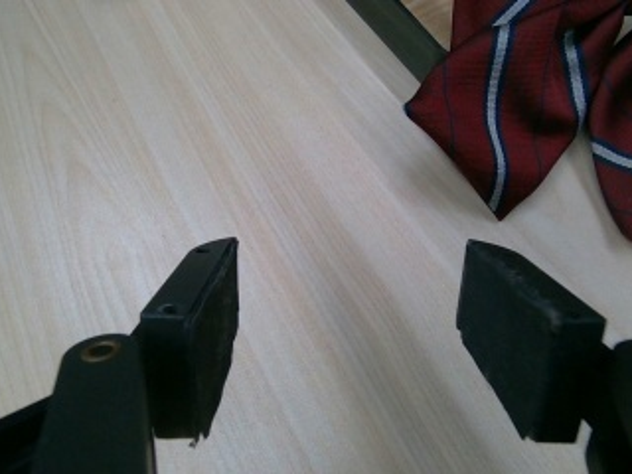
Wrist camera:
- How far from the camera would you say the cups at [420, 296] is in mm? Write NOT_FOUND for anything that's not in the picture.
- NOT_FOUND
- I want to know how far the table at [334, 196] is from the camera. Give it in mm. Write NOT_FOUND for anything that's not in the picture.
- roughly 184 mm
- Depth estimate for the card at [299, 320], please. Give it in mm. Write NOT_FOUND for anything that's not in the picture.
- NOT_FOUND
